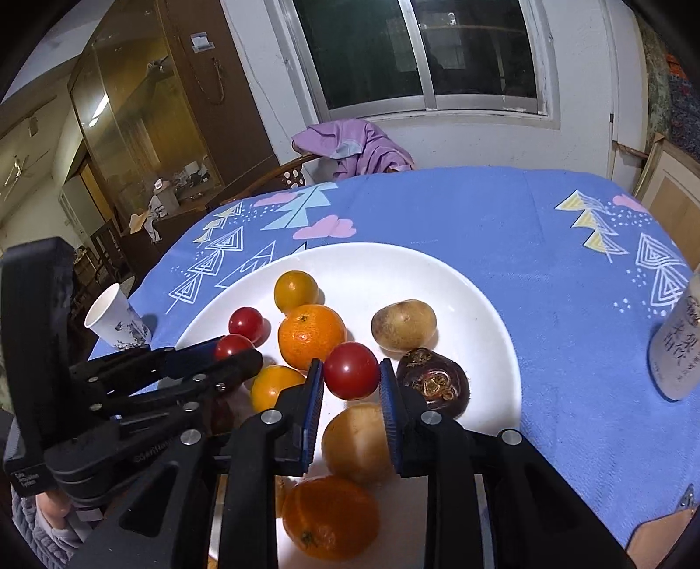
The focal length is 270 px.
Operator: From this vantage point, how far off is the surface at (164,329) (inches)? Roughly is fine.
Robot: About 11 inches.
Operator: Estimate the extra distance from the camera to the surface at (226,111) compared with the surface at (264,298). Measure in inches. Roughly is fine.
Robot: About 25 inches.
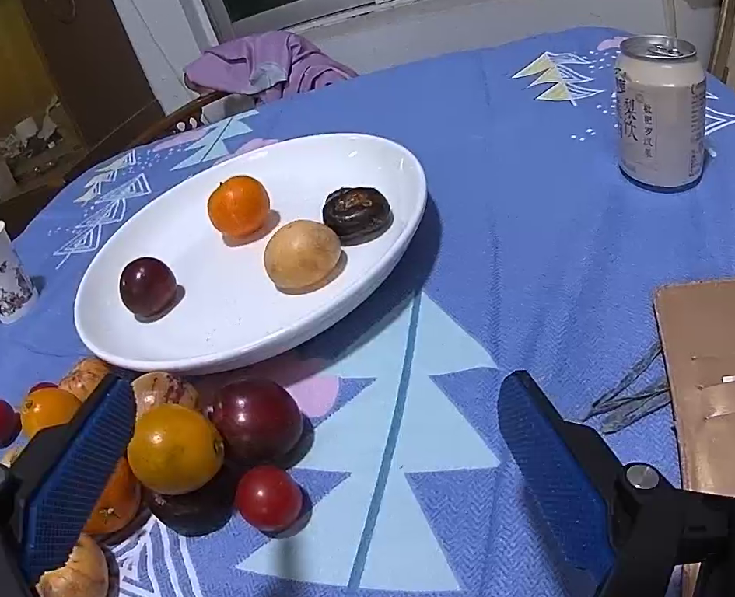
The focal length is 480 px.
Operator: From this vantage point, how far off is the surface at (306,227) (inches)? Roughly is fine.
Robot: About 11 inches.
Operator: Estimate the extra distance from the camera to the surface at (503,169) compared with the surface at (450,574). Measure in inches. Roughly is fine.
Robot: About 8 inches.
